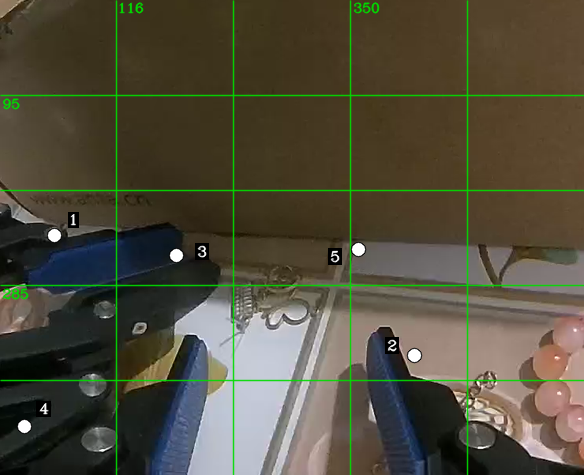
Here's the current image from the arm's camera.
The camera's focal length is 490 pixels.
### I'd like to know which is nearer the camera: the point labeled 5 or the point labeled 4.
The point labeled 4

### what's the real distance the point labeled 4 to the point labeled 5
116 millimeters

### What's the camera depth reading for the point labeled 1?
152 millimeters

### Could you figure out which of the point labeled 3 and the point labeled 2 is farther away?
The point labeled 3

